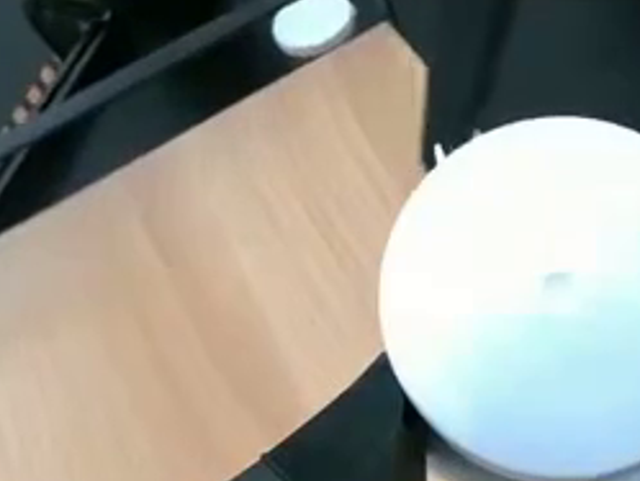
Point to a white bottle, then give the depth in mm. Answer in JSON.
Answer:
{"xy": [556, 330], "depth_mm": 83}

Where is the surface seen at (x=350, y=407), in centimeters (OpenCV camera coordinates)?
(0.4, 1.7, 8.8)

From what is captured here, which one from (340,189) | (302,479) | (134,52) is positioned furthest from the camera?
(134,52)

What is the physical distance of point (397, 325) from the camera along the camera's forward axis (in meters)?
0.090

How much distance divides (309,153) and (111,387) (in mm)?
99

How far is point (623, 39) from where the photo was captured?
1.536 feet

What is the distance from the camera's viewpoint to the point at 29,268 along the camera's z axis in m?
0.307

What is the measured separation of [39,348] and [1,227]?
0.289 metres

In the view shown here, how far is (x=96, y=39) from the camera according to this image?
0.614 m

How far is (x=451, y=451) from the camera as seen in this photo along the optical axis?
9.3cm

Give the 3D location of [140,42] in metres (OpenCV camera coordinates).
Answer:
(-0.120, -0.137, 0.611)

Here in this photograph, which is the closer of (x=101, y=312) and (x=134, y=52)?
(x=101, y=312)

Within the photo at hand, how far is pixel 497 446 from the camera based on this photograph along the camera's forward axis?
0.083 metres

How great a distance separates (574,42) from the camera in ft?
1.580

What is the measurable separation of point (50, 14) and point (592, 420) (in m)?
0.629

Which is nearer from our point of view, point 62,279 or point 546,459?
point 546,459

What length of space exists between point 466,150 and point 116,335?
20.4 centimetres

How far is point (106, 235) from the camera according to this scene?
11.96 inches
